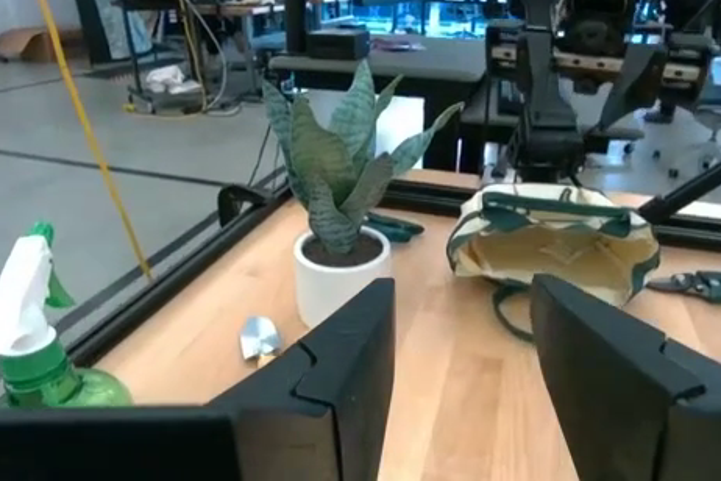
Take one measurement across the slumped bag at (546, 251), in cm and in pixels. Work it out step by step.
True size ≈ 17.3 cm
Edges: (493, 302), (604, 197)
Size in pixels = √((604 - 493)² + (302 - 197)²) = 153 px
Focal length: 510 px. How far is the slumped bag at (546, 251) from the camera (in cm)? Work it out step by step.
Distance from the camera = focal length · true size / size in pixels = 510 · 17.3 / 153 = 57.7 cm
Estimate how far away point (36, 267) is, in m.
0.295
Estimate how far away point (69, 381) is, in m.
0.313
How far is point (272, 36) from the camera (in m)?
4.684
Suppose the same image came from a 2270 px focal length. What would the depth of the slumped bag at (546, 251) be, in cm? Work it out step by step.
Distance from the camera = focal length · true size / size in pixels = 2270 · 17.3 / 153 = 256.7 cm
